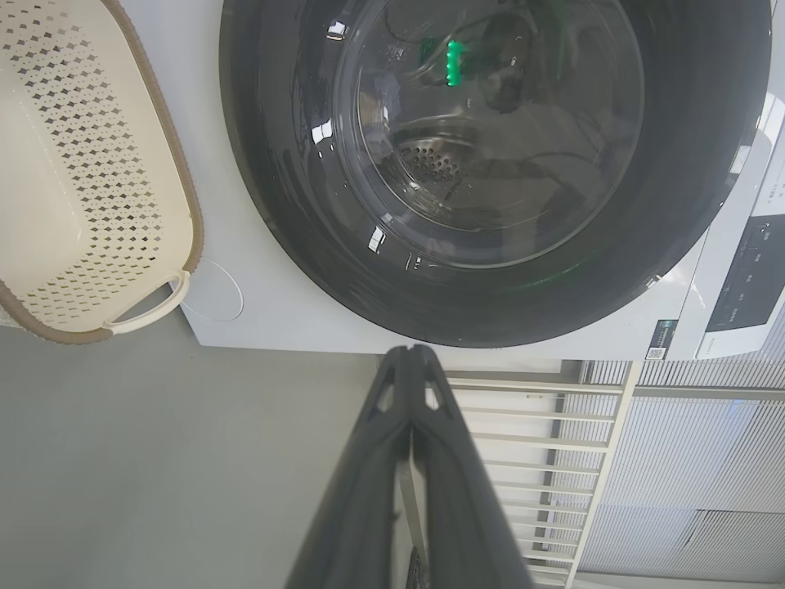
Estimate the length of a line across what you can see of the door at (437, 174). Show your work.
Real span ≈ 44.6 cm
Opposite edges: (242, 174), (729, 174)
Span in pixels = 729 − 242 = 487 px
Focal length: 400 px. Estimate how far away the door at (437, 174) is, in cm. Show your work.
Depth = focal length × real span / span in pixels = 400 × 44.6 / 487 = 36.6 cm
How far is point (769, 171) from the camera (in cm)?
36.7
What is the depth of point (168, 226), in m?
0.444
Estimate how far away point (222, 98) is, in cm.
37.1
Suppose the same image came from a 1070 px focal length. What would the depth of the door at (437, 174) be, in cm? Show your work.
Depth = focal length × real span / span in pixels = 1070 × 44.6 / 487 = 98.0 cm
